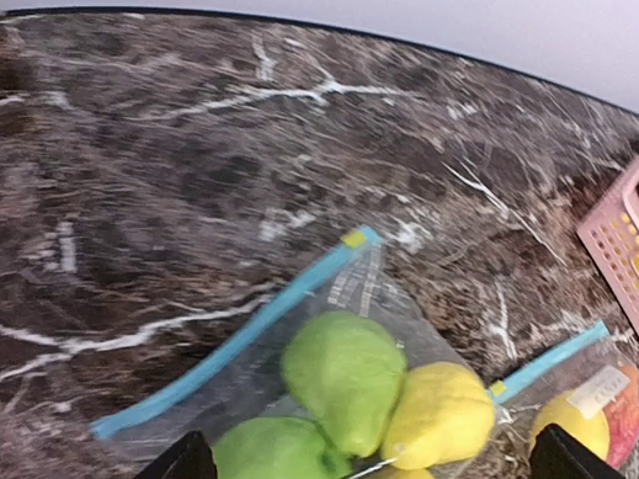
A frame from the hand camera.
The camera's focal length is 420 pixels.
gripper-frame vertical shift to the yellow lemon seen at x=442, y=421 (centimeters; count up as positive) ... -10.0
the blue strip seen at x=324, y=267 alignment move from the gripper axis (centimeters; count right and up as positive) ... -3.0, -4.8
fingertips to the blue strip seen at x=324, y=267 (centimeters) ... 19.1
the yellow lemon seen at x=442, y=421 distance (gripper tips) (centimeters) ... 14.5
